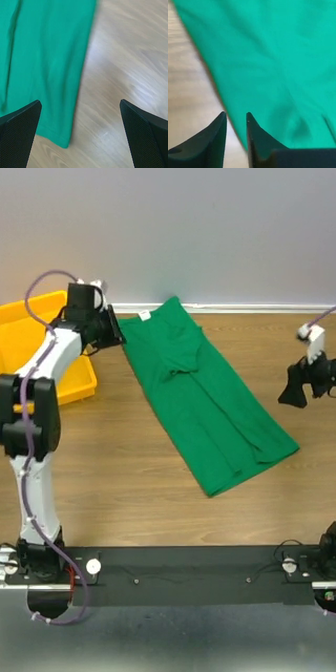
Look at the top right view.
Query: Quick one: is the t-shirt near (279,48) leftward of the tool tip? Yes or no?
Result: No.
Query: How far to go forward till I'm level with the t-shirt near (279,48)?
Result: 4.5 inches.
